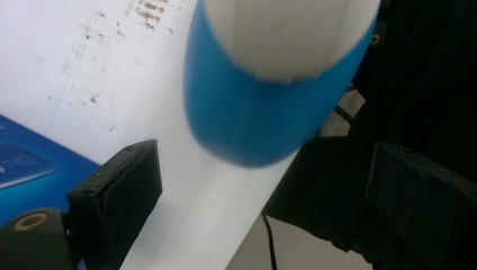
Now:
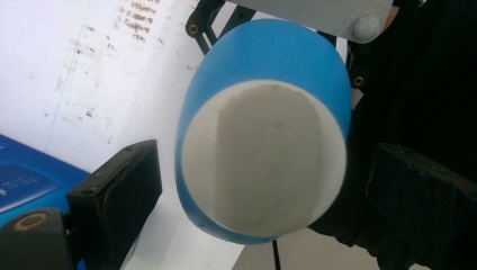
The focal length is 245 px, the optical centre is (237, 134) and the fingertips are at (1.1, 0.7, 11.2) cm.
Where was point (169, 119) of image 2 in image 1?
[173, 110]
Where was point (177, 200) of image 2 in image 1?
[176, 193]
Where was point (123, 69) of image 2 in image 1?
[130, 56]
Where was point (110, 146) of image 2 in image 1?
[112, 133]
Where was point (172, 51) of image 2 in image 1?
[181, 41]
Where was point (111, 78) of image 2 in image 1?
[119, 64]
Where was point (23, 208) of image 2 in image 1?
[21, 187]
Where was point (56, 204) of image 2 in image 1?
[55, 192]
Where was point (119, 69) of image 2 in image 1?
[127, 56]
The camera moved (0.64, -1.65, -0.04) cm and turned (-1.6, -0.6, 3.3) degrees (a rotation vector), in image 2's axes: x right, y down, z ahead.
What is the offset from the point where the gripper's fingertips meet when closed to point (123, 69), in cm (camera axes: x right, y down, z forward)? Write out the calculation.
Match in image 1: (130, 56)
Lens distortion: small
With the camera's turn undone = (130, 56) rotated by (1.6, 0.6, -3.3) degrees = (128, 55)
Disparity in y = 55 - 69 = -14 px
Pixels from centre = 55 - 134 = -79 px
Depth = (focal length * move down - pixels from centre * move ahead) / disparity = (245 * (-1.65) - (-79) * (-0.04)) / (-14) = (-404.25 - 3.16) / (-14) = -407.41 / (-14) = 29.1 cm
Right of the camera ~ -13.7 cm
Down from the camera ~ -7.9 cm
Offset = (right, down, depth) - fingertips = (-13.7, -7.9, 29.1) - (1.1, 0.7, 11.2) = (-14.8, -8.6, 17.9) cm
Between the fingers? no
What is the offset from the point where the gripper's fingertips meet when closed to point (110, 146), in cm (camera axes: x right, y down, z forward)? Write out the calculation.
Match in image 1: (112, 133)
Lens distortion: small
With the camera's turn undone = (112, 133) rotated by (1.6, 0.6, -3.3) degrees = (115, 133)
Disparity in y = 133 - 146 = -13 px
Pixels from centre = 133 - 134 = -1 px
Depth = (focal length * move down - pixels from centre * move ahead) / disparity = (245 * (-1.65) - (-1) * (-0.04)) / (-13) = (-404.25 - 0.04) / (-13) = -404.29 / (-13) = 31.1 cm
Right of the camera = (x - centre x) * depth / focal length = (110 - 237) * 31.1 / 245 = -16.1 cm
Down from the camera = (y - centre y) * depth / focal length = (146 - 134) * 31.1 / 245 = 1.5 cm
Offset = (right, down, depth) - fingertips = (-16.1, 1.5, 31.1) - (1.1, 0.7, 11.2) = (-17.2, 0.8, 19.9) cm
Between the fingers? no
